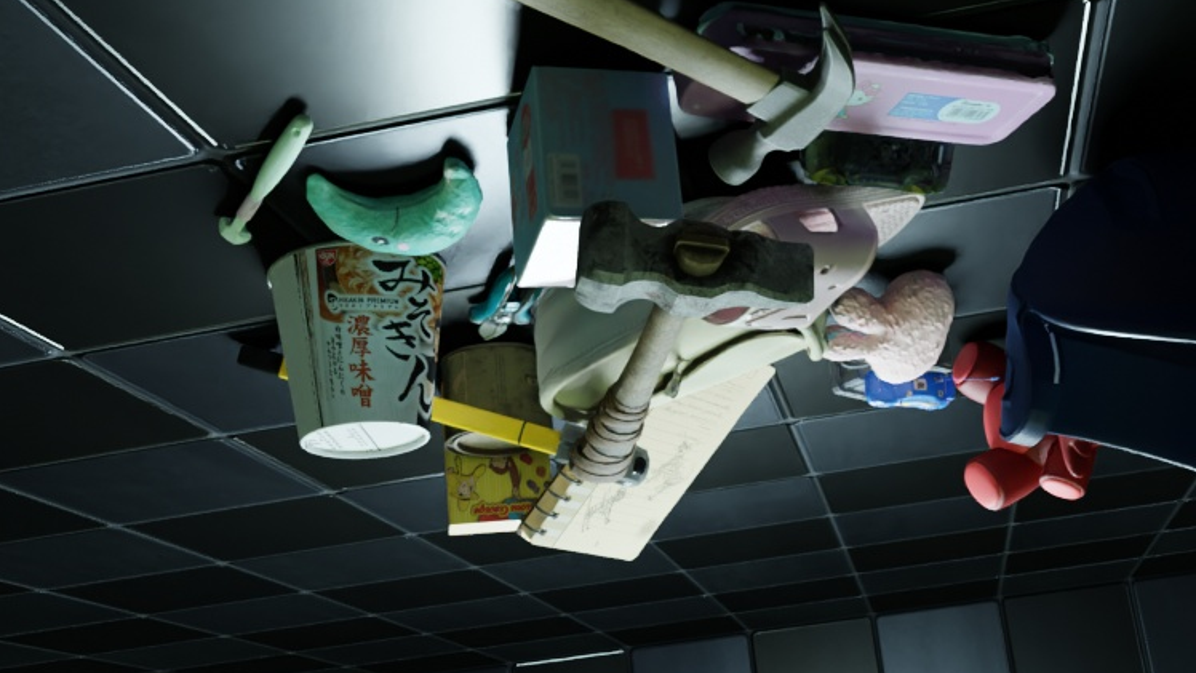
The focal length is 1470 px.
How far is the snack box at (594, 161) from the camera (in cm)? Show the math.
Edges: (567, 68), (567, 288)
Actual span across the view ~ 12.3 cm
Apparent span = 288 - 68 = 220 px
Distance = focal length * actual span / apparent span = 1470 * 12.3 / 220 = 82.2 cm
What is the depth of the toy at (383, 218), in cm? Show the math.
Edges: (315, 213), (482, 194)
Actual span across the view ~ 10.4 cm
Apparent span = sqrt((482 - 315)**2 + (213 - 194)**2) = 168 px
Distance = focal length * actual span / apparent span = 1470 * 10.4 / 168 = 91.0 cm
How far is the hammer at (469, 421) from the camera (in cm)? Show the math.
Edges: (241, 346), (648, 471)
Actual span across the view ~ 32.0 cm
Apparent span = sqrt((648 - 241)**2 + (471 - 346)**2) = 426 px
Distance = focal length * actual span / apparent span = 1470 * 32.0 / 426 = 110.4 cm
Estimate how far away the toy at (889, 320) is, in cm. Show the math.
Edges: (826, 318), (953, 318)
Actual span across the view ~ 10.0 cm
Apparent span = 953 - 826 = 127 px
Distance = focal length * actual span / apparent span = 1470 * 10.0 / 127 = 115.7 cm
